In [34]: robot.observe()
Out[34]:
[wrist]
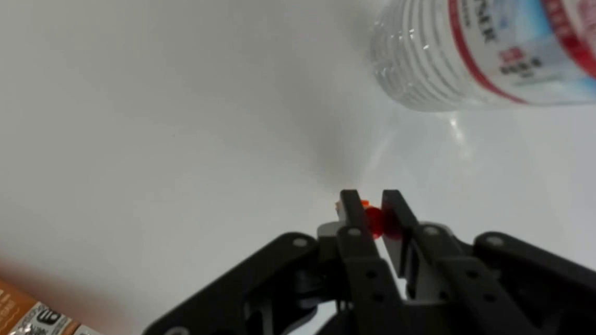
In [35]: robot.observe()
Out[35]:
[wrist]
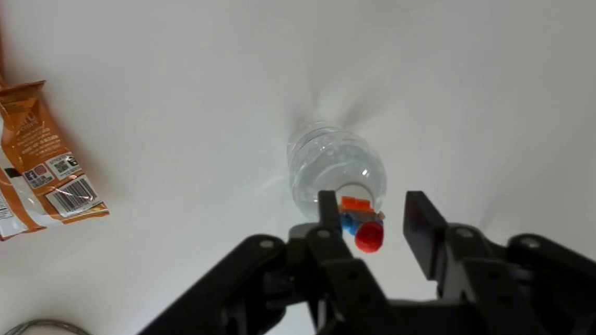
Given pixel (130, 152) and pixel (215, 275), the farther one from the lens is pixel (130, 152).
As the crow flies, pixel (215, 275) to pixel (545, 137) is 41.3 centimeters.
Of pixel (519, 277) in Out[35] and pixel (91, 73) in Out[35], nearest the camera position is pixel (519, 277) in Out[35].
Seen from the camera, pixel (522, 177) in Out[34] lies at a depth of 22.0 centimeters.
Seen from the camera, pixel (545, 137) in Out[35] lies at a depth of 39.9 centimeters.
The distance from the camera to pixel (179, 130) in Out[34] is 20.4 centimeters.
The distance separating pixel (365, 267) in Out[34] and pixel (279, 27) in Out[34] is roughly 14.3 centimeters.
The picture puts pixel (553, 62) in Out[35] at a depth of 38.4 centimeters.
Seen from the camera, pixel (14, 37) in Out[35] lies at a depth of 36.2 centimeters.
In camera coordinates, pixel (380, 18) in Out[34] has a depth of 19.7 centimeters.
